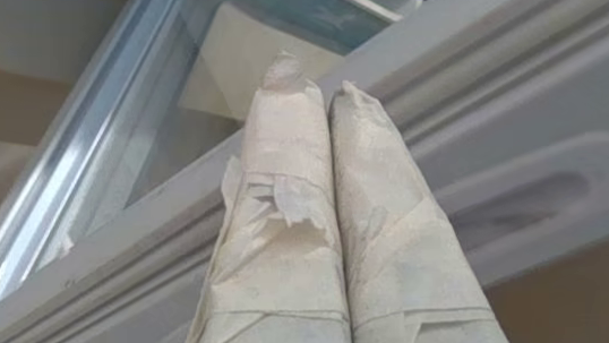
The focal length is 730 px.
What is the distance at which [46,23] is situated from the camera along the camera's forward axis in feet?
1.560

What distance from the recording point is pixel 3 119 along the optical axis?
49.7cm

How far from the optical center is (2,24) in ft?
1.462

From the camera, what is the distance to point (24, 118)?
0.500 metres

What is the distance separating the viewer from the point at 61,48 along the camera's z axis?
0.478 m

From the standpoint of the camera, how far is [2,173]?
2.508ft
